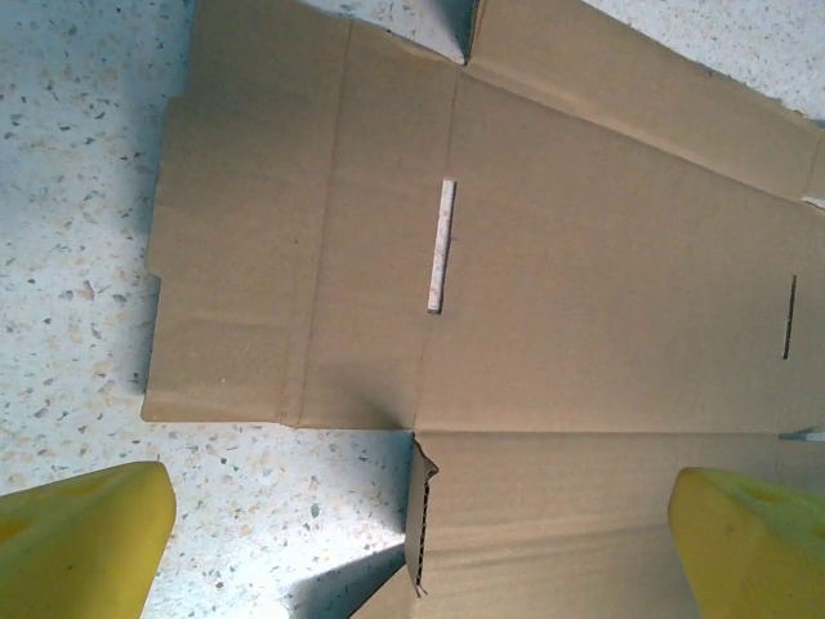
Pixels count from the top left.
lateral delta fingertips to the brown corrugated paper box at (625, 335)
Right 0.110 m.
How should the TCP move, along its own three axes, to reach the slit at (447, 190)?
Right 0.011 m; up 0.020 m; forward 0.150 m.
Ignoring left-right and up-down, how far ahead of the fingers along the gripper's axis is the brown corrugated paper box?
About 0.167 m.
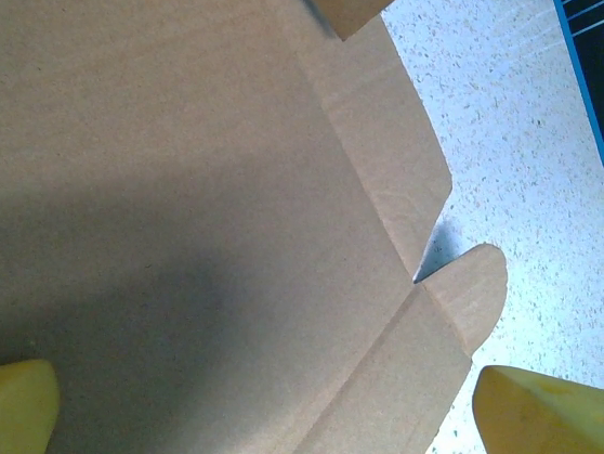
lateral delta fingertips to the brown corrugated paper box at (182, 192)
Left 0.025 m.
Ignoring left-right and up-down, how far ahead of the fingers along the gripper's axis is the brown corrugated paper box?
About 0.052 m.
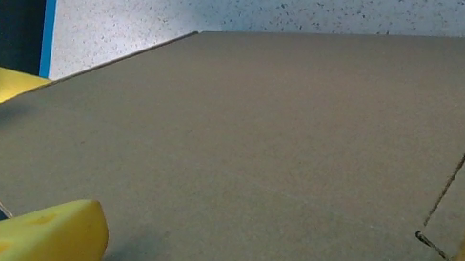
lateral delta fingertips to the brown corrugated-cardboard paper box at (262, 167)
Left 0.008 m.
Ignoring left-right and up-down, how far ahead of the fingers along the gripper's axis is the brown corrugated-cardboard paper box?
About 0.026 m.
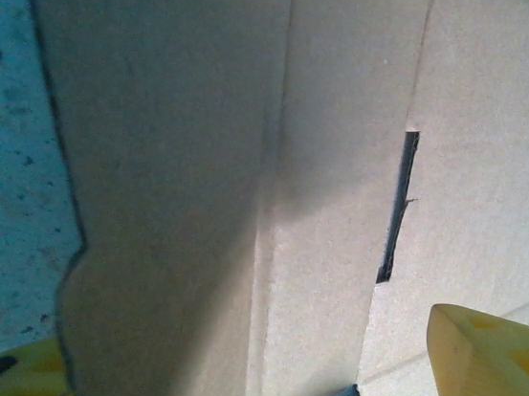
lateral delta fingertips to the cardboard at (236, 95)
Left 0.019 m.
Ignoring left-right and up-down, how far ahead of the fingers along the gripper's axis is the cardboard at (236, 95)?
About 0.024 m.
